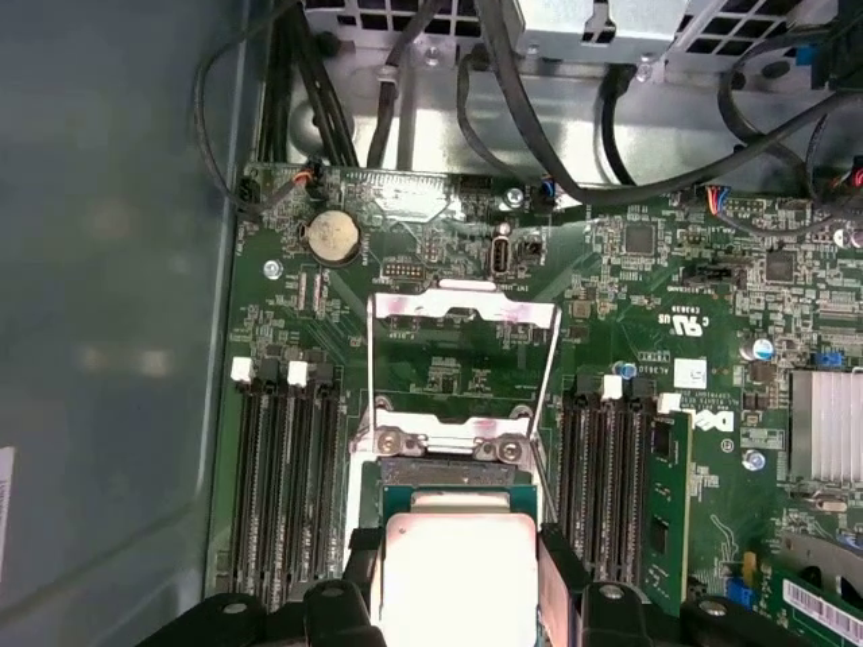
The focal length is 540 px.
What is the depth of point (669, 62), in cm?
23.5
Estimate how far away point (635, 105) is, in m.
0.235
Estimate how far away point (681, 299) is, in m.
0.214
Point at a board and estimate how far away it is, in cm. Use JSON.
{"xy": [666, 295], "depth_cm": 21.4}
